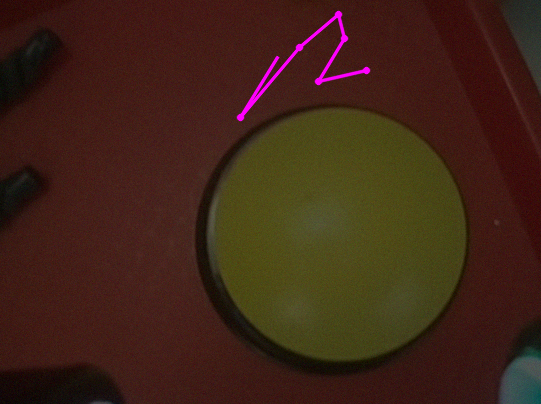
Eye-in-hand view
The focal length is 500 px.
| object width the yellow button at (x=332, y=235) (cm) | 7.1 |
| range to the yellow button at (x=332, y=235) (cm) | 13.2 |
